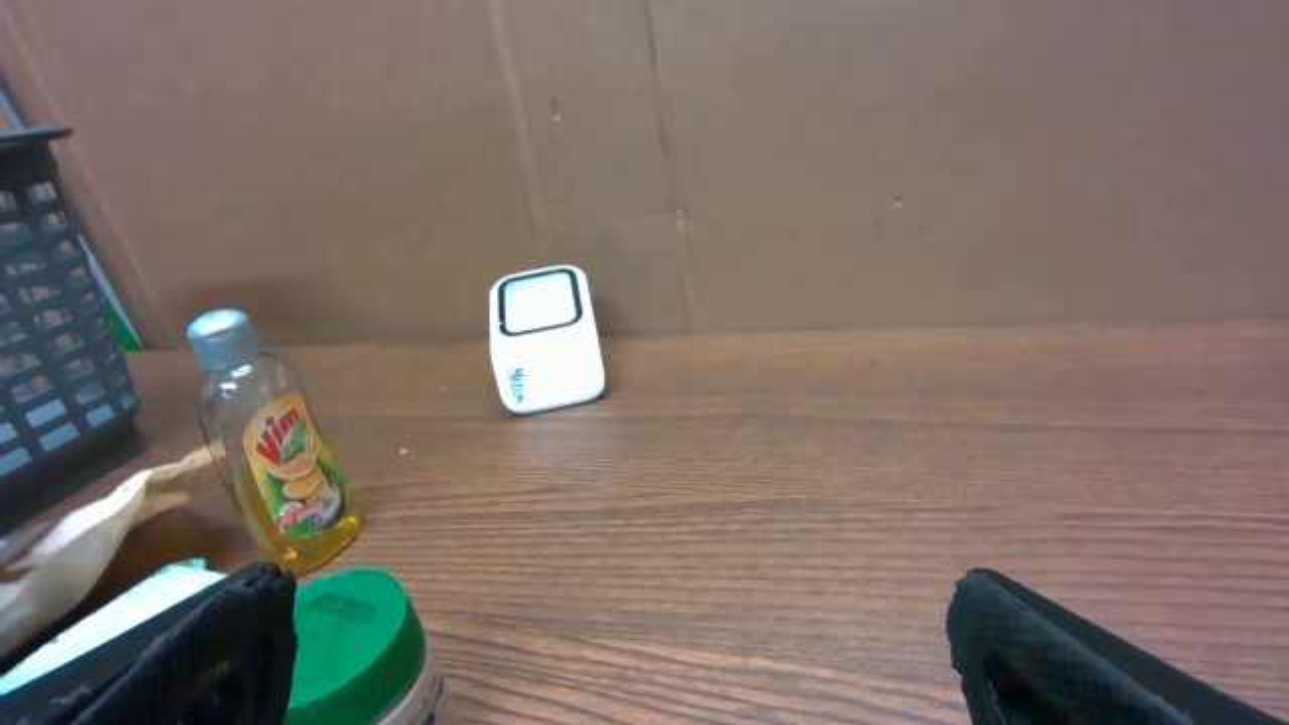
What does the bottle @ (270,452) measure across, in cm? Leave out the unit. 6.0
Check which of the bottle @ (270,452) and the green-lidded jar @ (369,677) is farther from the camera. bottle
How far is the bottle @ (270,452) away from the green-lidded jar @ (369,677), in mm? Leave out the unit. 202
